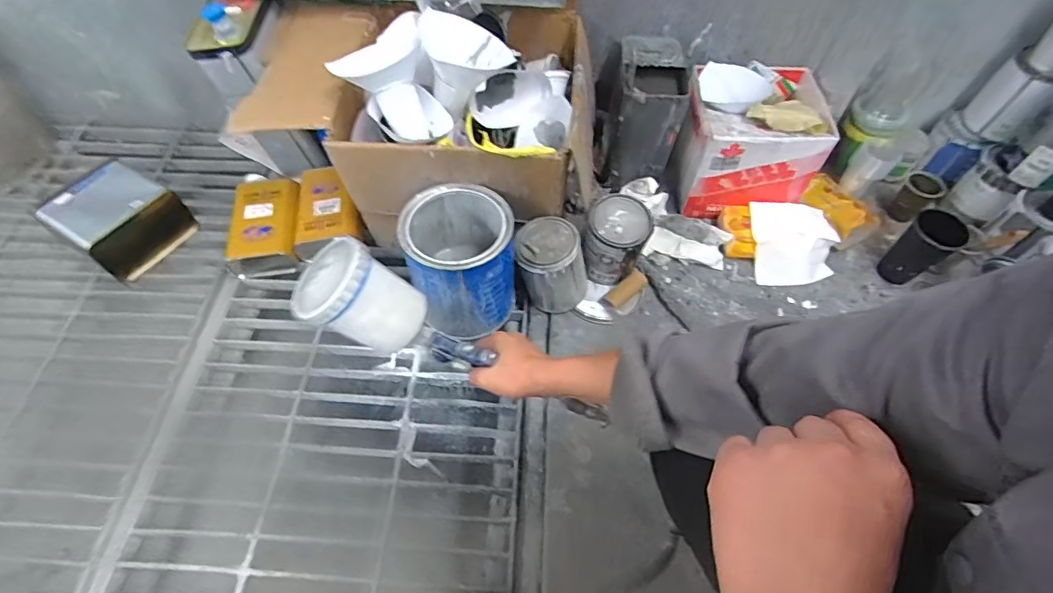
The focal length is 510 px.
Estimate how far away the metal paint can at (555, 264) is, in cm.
86.2
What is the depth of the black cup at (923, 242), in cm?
90.1
